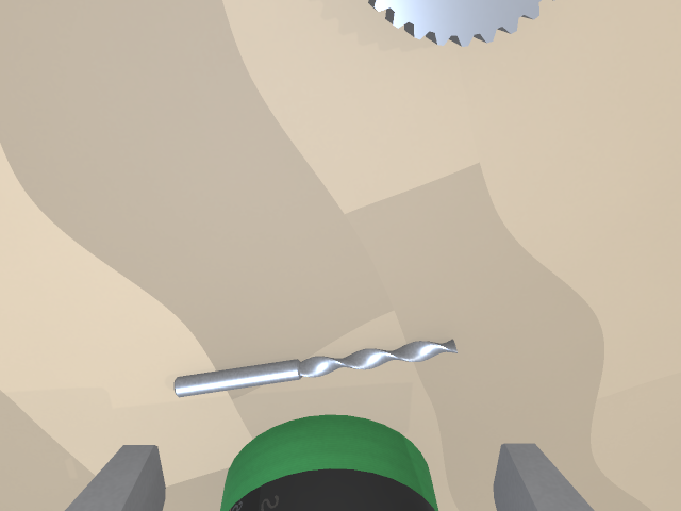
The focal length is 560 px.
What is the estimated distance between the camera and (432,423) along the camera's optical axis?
4.95 inches

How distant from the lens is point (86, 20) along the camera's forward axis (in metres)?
0.085

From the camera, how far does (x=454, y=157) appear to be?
0.097m

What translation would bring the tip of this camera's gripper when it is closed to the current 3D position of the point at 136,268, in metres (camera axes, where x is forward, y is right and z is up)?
(0.004, -0.036, 0.036)

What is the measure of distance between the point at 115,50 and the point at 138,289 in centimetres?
4.3

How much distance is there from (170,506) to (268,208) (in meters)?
0.082

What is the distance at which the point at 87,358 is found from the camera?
0.373 ft

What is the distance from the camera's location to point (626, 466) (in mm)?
135

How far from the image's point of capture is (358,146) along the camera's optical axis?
9.5 centimetres

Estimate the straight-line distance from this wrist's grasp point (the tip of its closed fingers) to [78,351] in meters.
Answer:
0.056

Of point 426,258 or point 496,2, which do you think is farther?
point 426,258

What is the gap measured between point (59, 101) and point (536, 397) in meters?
0.110

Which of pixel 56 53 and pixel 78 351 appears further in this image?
pixel 78 351

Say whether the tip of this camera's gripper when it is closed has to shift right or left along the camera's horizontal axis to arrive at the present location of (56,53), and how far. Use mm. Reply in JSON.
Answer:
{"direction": "left", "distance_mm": 42}

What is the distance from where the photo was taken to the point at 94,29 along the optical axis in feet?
0.280

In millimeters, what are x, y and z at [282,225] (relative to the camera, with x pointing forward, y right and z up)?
(102, -11, 6)

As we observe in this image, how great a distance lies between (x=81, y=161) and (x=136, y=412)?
0.056 meters

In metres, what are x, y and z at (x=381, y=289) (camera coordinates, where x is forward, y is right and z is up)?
(0.109, 0.008, -0.007)

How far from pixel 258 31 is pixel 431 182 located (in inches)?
1.51

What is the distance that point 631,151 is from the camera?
98 millimetres

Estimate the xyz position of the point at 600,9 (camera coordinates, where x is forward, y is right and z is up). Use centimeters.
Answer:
(8.7, 4.1, 3.8)

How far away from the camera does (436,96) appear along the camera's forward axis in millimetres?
92

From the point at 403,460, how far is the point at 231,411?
3.9 centimetres
